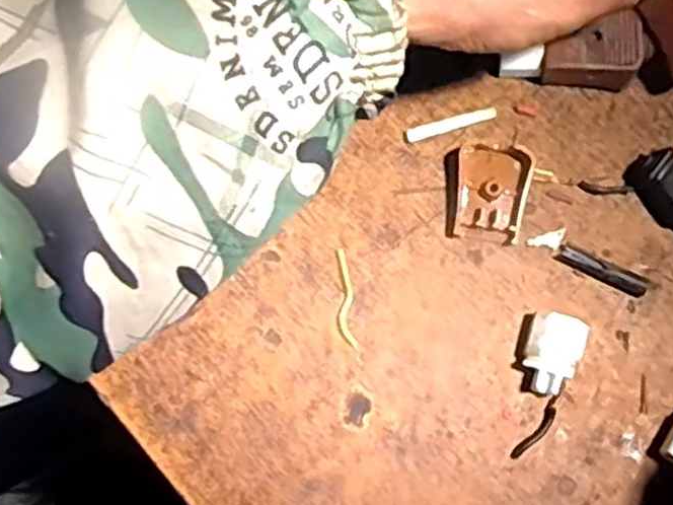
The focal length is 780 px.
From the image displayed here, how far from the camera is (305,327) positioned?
322mm

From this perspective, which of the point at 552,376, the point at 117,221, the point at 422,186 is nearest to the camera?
the point at 117,221

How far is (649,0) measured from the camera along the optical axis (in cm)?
31.7

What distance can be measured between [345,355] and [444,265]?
5.6 cm

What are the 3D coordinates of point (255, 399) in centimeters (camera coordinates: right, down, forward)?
(-3.2, 5.9, 31.5)

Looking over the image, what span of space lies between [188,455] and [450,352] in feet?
0.371

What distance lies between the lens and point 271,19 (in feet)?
0.782

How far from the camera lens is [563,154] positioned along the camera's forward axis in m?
0.336

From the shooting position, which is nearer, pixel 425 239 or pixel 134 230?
pixel 134 230

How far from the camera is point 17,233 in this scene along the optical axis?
27.1 centimetres

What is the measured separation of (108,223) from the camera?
0.879 ft

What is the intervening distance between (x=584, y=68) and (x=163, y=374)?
0.706ft

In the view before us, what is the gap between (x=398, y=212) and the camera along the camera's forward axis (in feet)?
1.088

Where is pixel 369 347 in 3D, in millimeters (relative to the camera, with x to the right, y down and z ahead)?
(14, 39, 319)

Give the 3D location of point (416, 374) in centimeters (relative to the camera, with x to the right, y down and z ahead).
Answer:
(3.3, 5.0, 31.7)

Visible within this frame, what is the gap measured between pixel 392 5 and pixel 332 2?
0.020m

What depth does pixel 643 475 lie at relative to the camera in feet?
1.001

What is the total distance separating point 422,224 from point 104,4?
5.91 inches

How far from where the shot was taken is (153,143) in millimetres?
260

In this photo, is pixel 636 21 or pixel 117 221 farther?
pixel 636 21

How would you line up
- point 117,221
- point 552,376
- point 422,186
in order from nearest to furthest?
point 117,221 → point 552,376 → point 422,186

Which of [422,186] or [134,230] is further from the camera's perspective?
[422,186]
